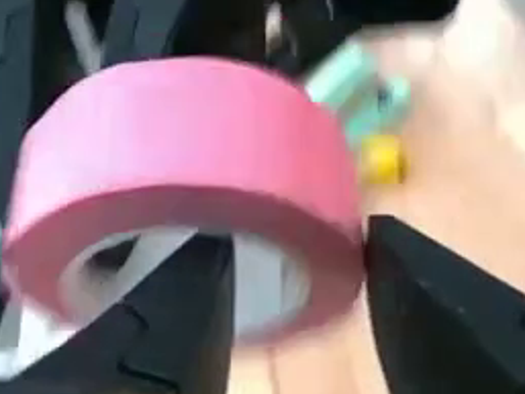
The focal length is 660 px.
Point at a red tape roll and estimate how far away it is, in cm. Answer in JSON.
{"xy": [182, 145], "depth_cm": 9.4}
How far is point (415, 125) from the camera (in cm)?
46.7
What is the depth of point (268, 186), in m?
0.092
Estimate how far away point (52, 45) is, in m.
0.148
